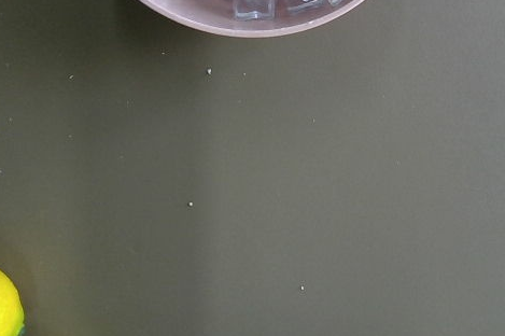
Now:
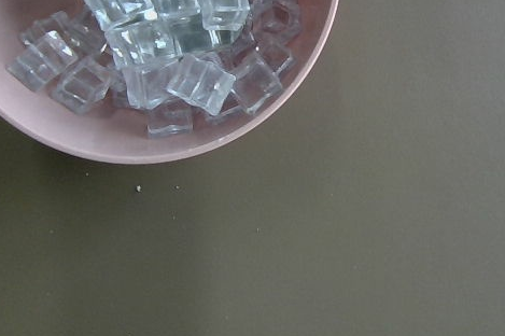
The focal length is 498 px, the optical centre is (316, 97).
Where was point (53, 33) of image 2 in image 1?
out of view
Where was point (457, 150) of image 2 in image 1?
[504, 68]
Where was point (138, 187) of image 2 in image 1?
[209, 70]
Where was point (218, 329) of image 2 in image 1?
[269, 203]
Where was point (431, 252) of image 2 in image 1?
[467, 158]
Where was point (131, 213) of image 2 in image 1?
[201, 93]
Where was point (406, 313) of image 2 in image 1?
[438, 209]
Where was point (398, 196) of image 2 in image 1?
[445, 104]
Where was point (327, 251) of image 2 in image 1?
[374, 146]
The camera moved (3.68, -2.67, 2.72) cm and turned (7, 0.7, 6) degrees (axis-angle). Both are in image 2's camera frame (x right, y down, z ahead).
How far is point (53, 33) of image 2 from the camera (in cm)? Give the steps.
Match in image 1: out of view, so can't triangulate
Estimated depth: about 27.1 cm
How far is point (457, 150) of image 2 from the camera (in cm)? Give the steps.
Match in image 1: (504, 68)
Lens distortion: small
With the camera's turn undone = (504, 68) rotated by (-7, -0.7, -6) degrees = (496, 110)
Shift in y = 110 - 150 = -40 px
Pixels from centre = 110 - 97 = 13 px
Depth = (focal length * move down - pixels from centre * move ahead) / shift = (498 * (-2.67) - 13 * 2.72) / (-40) = (-1329.66 - 35.36) / (-40) = -1365.02 / (-40) = 34.1 cm
